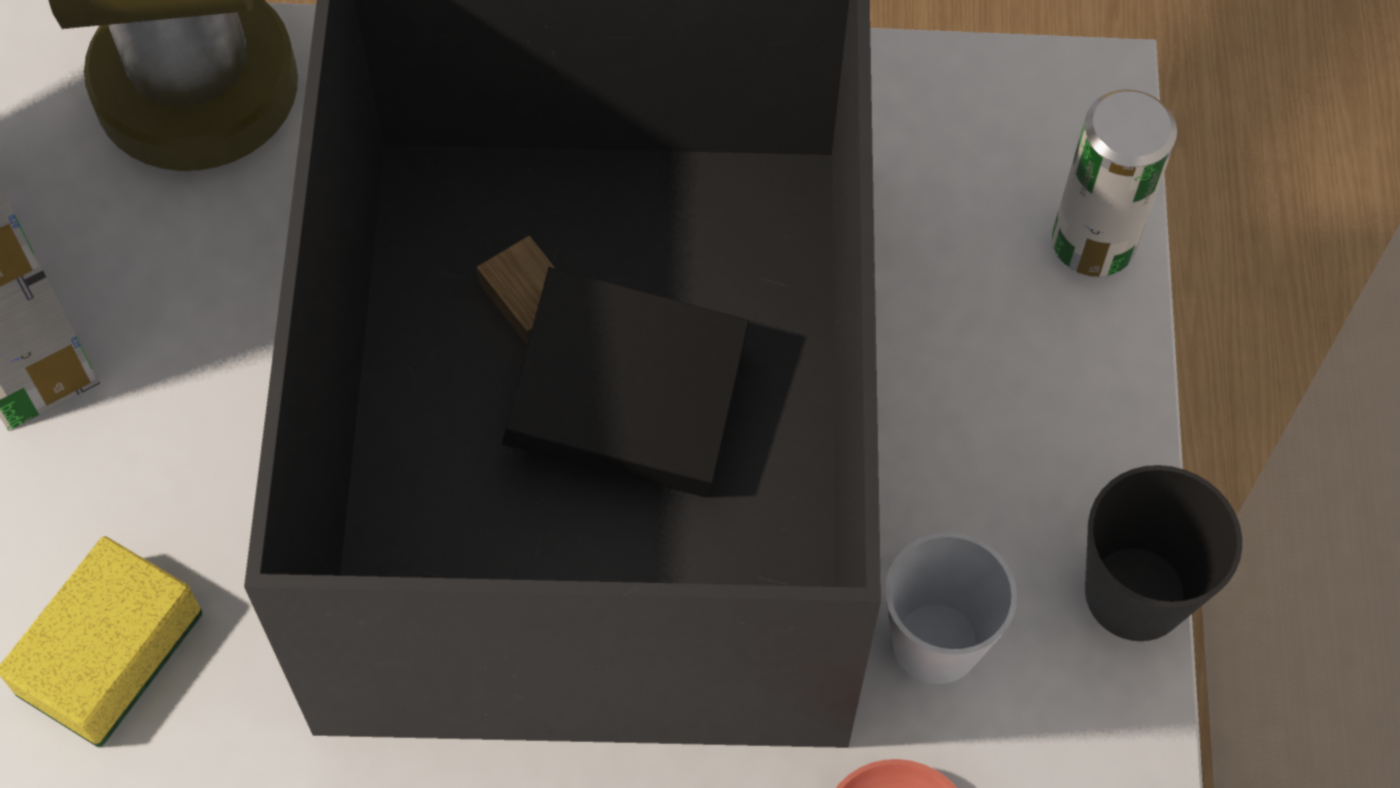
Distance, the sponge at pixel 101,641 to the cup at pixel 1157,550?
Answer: 2.0 feet
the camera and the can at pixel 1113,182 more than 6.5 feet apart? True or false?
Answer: False
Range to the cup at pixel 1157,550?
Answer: 4.2 feet
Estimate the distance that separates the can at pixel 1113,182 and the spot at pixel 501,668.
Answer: 1.5 feet
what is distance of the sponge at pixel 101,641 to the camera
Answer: 4.0 feet
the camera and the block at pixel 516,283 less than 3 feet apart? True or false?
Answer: False
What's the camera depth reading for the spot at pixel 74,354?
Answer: 4.2 feet
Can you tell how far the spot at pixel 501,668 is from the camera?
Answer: 3.7 feet
